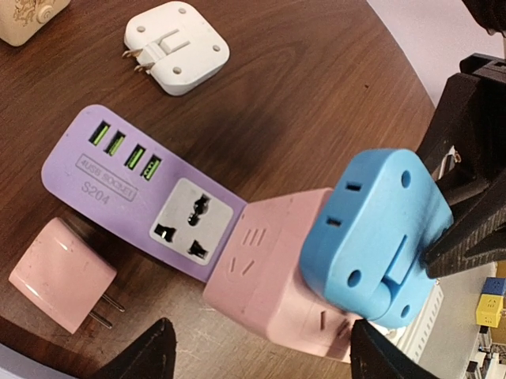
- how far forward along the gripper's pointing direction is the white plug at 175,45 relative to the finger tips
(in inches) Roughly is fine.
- 4 in
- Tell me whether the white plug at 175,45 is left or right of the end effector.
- Left
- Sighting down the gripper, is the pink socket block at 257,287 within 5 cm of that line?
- Yes
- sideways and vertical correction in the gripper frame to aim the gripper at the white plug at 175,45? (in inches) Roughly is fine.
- Left: 2 in, up: 5 in
